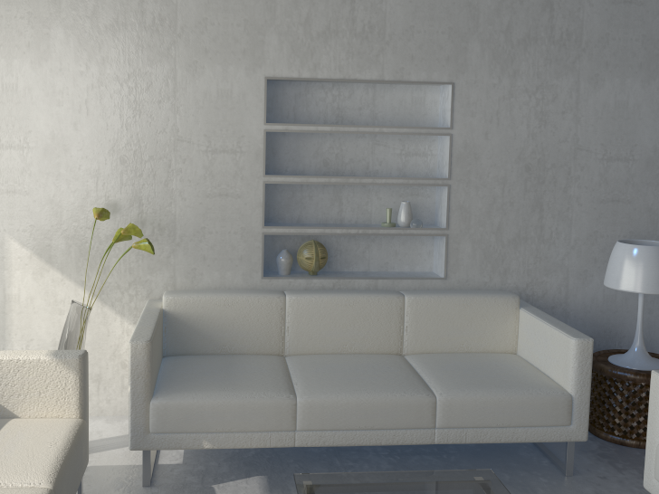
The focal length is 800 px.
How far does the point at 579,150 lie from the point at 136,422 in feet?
8.28

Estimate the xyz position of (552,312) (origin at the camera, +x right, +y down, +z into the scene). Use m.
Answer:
(1.15, 0.34, 4.19)

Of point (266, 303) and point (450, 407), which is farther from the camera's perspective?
point (266, 303)

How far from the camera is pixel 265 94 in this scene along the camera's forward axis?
3834mm

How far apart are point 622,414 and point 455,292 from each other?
3.07ft

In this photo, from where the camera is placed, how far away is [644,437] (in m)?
3.76

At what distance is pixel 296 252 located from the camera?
4184 mm

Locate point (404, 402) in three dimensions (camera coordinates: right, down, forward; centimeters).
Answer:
(30, 62, 326)

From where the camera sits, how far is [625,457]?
3.65m

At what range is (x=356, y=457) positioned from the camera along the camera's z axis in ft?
11.7

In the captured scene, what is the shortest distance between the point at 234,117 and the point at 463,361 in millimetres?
1574

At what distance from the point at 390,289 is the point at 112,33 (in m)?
1.83

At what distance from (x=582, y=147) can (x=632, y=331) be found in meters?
1.01

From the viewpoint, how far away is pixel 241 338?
3.74 metres

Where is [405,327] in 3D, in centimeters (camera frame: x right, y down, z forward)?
(36, 38, 386)

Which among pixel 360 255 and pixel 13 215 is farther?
pixel 360 255

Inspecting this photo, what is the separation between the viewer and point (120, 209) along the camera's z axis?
382 centimetres

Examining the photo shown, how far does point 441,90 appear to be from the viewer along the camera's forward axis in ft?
13.6

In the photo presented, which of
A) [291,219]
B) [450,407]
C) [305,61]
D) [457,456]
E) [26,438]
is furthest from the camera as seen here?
[291,219]

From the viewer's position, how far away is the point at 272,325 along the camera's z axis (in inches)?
148

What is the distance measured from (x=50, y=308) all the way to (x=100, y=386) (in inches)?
17.8

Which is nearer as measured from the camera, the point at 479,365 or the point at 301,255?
the point at 479,365

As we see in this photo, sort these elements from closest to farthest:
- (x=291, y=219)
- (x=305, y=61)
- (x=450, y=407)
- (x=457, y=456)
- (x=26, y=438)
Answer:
(x=26, y=438), (x=450, y=407), (x=457, y=456), (x=305, y=61), (x=291, y=219)
